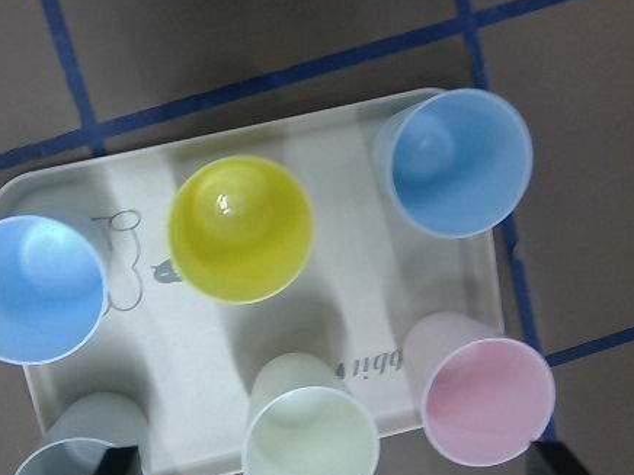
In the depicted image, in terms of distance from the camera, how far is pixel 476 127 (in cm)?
38.4

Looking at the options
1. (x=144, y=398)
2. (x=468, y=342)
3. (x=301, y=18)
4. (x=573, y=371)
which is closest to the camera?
(x=468, y=342)

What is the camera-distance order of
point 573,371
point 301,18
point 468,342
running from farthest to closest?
point 573,371, point 301,18, point 468,342

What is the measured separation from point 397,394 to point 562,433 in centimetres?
13.0

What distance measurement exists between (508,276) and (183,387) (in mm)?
229

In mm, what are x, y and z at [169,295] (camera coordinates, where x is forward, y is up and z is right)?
(427, -37, -94)

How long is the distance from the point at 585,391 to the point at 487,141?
0.221m

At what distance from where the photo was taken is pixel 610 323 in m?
0.488

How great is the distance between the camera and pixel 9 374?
0.422 meters

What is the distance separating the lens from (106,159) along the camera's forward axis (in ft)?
1.299

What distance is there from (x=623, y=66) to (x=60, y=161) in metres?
0.365

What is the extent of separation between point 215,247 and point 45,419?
17.0cm

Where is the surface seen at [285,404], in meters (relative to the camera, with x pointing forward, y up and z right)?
(0.423, -0.104, -0.020)

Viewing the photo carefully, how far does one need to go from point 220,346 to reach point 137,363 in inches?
2.14

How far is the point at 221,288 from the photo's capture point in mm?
356

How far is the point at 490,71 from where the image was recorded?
43.5 centimetres

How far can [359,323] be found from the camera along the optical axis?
0.450 metres

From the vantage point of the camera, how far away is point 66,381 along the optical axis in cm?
42.8

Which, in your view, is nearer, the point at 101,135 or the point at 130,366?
the point at 101,135

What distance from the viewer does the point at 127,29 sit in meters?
0.392

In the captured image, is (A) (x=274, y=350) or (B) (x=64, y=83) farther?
(A) (x=274, y=350)

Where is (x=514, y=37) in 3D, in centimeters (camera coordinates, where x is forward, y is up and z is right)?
(43.3, 12.8, 12.5)

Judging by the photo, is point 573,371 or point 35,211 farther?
point 573,371
